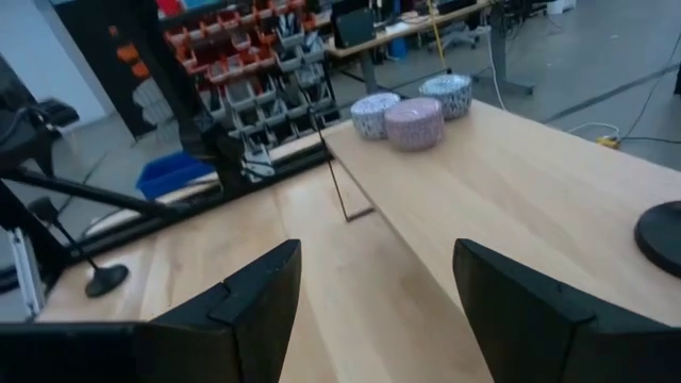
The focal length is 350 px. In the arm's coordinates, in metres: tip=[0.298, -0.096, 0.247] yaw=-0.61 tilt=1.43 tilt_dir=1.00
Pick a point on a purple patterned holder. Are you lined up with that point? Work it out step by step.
Purple patterned holder: at (415, 120)
Going straight down, the gripper lands: below the picture
Gap right in the picture ≈ 0.050 m
Gap up in the picture ≈ 0.253 m
Picture right, in the arm's axes = (cos(yaw), sin(yaw)) = (cos(-0.61), sin(-0.61)) = (0.820, -0.573)
Picture up, in the arm's axes = (-sin(yaw), cos(yaw)) = (0.573, 0.820)
Move = gap right × picture right + gap up × picture up = 0.050 × (0.820, -0.573) + 0.253 × (0.573, 0.820) = (0.186, 0.179) m
Target = tip + move = (0.298, -0.096) + (0.186, 0.179) = (0.484, 0.083) m
Distance to move = √(0.186² + 0.179²) = 0.258 m
Lined up (within 0.02 m)? 0.258 ≥ 0.02, so no
